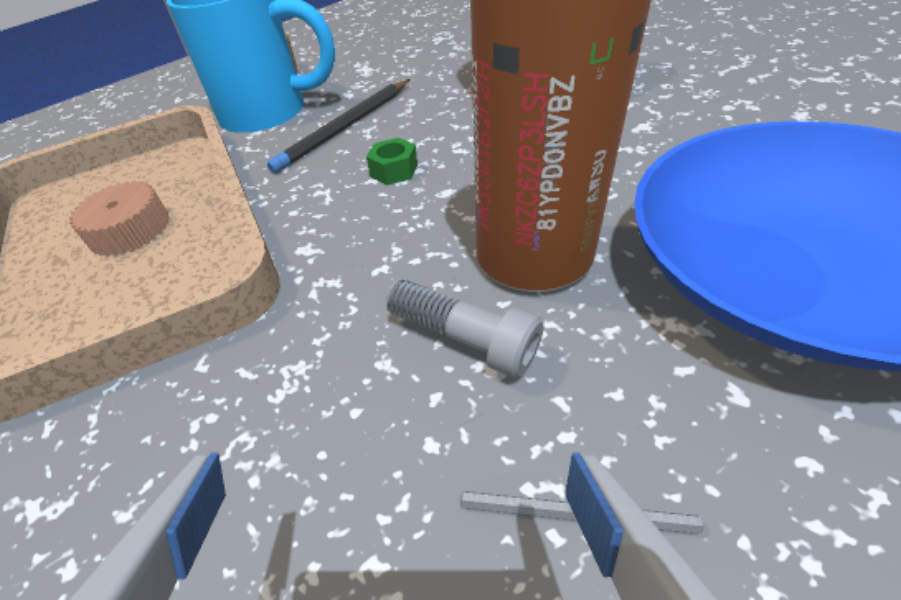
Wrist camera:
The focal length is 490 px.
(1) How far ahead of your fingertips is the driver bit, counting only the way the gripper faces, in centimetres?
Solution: 3.6 centimeters
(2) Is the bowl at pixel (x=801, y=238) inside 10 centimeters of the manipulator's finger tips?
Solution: no
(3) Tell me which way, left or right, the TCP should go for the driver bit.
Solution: right
